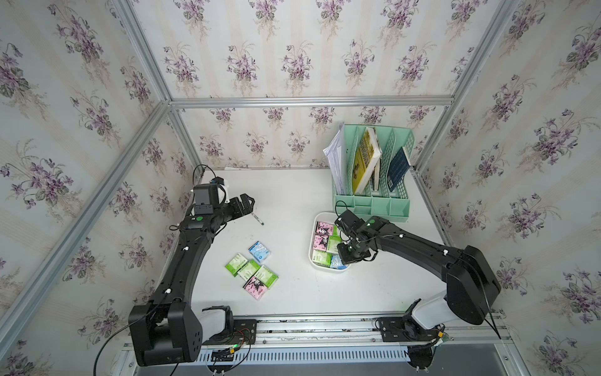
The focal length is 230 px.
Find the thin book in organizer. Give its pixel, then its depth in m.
(377, 175), 1.053 m
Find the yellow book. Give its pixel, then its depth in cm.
(362, 174), 100.4 cm
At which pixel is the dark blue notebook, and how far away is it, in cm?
(396, 172), 108.7 cm
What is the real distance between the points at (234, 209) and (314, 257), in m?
0.363
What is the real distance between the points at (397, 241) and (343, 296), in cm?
41.2
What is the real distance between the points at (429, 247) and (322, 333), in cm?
48.0
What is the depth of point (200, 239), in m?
0.524
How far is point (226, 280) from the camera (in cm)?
88.0
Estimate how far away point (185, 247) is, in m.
0.498
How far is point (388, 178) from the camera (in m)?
1.136
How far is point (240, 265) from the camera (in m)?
0.866
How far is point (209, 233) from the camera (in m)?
0.560
